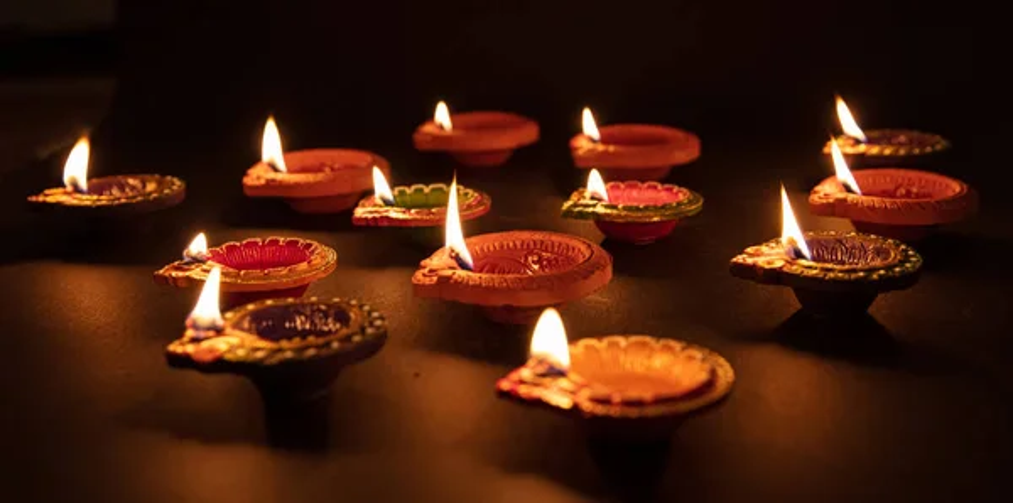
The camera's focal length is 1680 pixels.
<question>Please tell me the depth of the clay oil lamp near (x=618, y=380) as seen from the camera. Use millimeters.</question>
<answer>Approx. 546 millimeters.</answer>
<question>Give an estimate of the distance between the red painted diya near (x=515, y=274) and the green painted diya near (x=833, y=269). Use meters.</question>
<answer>Approx. 0.118 meters.</answer>
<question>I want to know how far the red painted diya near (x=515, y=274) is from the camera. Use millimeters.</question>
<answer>Approx. 636 millimeters.</answer>
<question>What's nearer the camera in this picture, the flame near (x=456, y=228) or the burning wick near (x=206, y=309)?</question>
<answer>The burning wick.</answer>
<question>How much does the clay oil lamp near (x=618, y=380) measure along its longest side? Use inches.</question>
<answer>Approx. 2.9 inches.</answer>
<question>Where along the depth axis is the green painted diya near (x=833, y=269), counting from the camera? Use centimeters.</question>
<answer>Approx. 60.2 centimeters.</answer>
